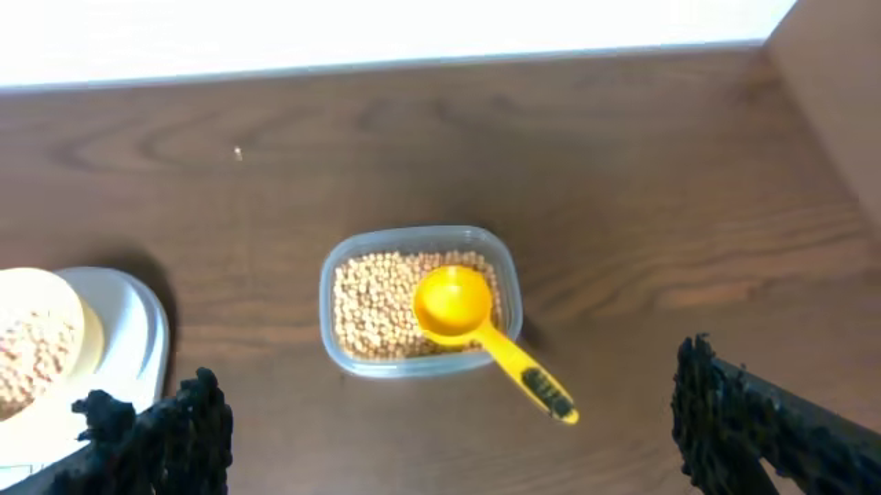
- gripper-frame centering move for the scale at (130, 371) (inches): left by 10 and down by 7
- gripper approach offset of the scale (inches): 8
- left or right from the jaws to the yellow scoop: right
